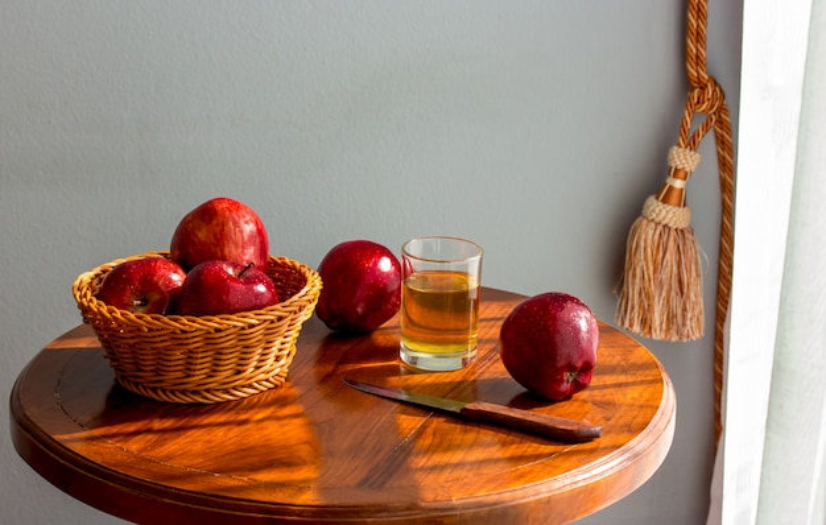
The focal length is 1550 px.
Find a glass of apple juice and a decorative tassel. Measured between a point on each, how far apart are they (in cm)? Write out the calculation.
Glass of apple juice: pixel (440, 302), depth ≈ 118.0 cm
Decorative tassel: pixel (664, 263), depth ≈ 160.9 cm
Offset in the image plane ≈ 24.2 cm
Depth offset = 160.9 - 118.0 = 42.9 cm
Straight-line distance = sqrt(offset in the image plane^2 + depth offset^2) = sqrt(24.2^2 + 42.9^2) = 49.3 cm
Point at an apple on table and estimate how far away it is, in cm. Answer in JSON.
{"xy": [550, 344], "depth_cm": 113.7}
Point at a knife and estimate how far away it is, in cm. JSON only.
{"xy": [490, 413], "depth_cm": 110.4}
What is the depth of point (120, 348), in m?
1.120
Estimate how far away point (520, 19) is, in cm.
155.8
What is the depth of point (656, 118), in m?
1.633
